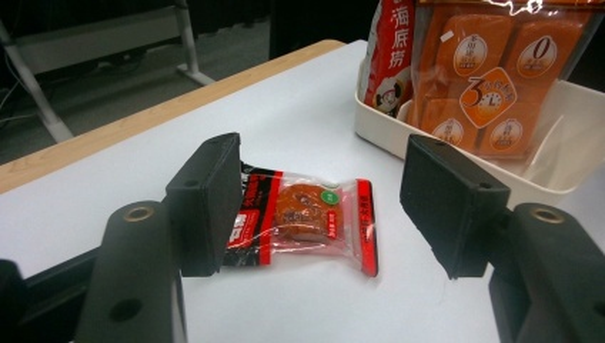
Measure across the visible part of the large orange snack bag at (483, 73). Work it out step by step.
True span ≈ 13.8 cm
Edge pixels: (412, 66), (554, 81)
Span in the image = √((554 - 412)² + (81 - 66)²) = 143 px
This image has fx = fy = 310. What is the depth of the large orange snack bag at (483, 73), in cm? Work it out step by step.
Depth = focal length · true span / span in the image = 310 · 13.8 / 143 = 29.9 cm
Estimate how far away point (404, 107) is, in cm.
33.3
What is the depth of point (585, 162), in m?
0.297
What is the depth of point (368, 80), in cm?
33.2
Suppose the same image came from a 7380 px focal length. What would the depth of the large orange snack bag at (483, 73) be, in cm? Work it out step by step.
Depth = focal length · true span / span in the image = 7380 · 13.8 / 143 = 712.2 cm
